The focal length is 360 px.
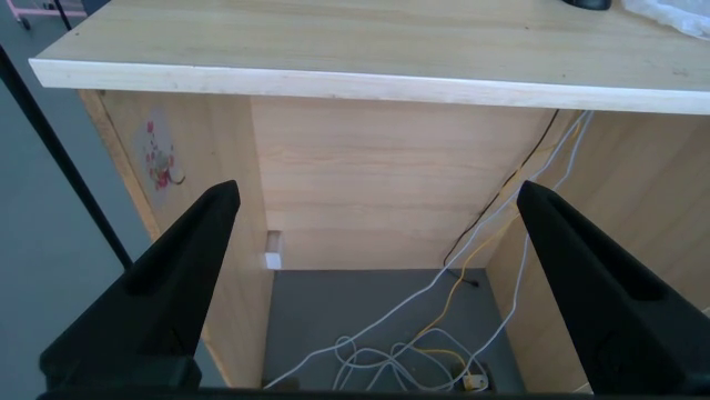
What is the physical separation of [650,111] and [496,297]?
102.7 centimetres

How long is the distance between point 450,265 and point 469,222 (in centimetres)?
21.2

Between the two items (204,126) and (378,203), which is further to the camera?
(378,203)

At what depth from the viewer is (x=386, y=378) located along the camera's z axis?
3.462 feet

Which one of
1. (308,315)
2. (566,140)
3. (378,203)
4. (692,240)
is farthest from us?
(308,315)

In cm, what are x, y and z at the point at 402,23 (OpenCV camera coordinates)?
(4.6, -16.0, 31.4)

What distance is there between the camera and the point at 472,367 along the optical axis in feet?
3.582

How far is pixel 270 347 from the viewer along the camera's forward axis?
1069 mm

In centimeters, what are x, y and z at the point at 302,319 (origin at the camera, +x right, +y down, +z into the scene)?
(-14.2, 33.2, 112.4)

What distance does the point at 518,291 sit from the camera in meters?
1.093

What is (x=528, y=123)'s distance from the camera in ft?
2.811

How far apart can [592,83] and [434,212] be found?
0.813 m

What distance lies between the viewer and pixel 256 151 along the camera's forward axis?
86.7cm

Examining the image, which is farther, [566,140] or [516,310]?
[516,310]

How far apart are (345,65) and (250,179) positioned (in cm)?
59.1

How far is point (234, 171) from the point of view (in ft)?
2.195

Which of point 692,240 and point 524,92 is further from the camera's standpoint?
point 692,240

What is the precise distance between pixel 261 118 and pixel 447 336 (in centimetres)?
83.9

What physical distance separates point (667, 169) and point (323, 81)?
0.703 m

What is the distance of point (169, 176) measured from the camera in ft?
1.314

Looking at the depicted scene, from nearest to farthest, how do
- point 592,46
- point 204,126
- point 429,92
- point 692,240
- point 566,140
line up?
point 429,92, point 592,46, point 204,126, point 692,240, point 566,140

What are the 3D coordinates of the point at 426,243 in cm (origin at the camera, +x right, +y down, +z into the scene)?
(24.7, 10.8, 117.5)

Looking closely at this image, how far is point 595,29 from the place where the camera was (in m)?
0.345
